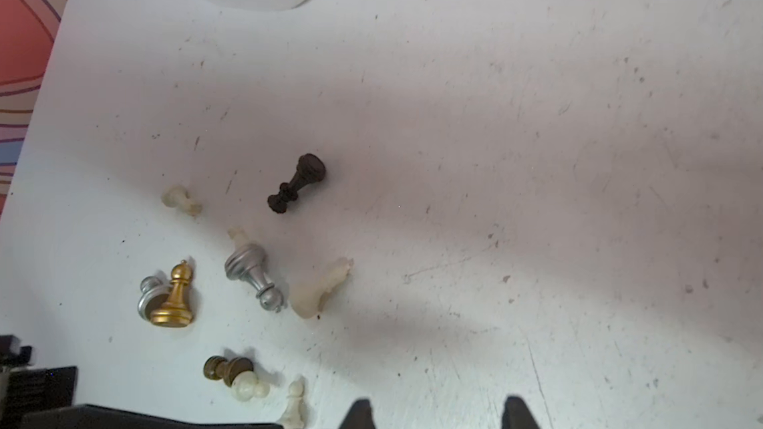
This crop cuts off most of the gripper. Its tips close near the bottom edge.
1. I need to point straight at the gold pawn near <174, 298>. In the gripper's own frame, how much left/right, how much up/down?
Left 0.186 m; down 0.129 m.
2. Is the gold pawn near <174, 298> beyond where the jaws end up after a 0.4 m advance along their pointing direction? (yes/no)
No.
